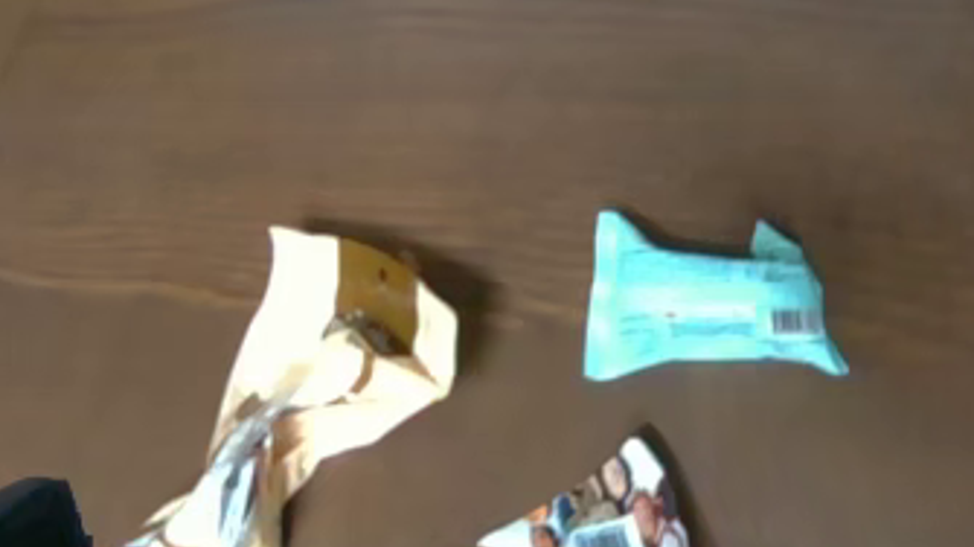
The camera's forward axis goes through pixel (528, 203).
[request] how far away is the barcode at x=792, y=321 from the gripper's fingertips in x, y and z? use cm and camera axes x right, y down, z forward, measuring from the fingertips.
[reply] (12.3, 2.2, 34.4)
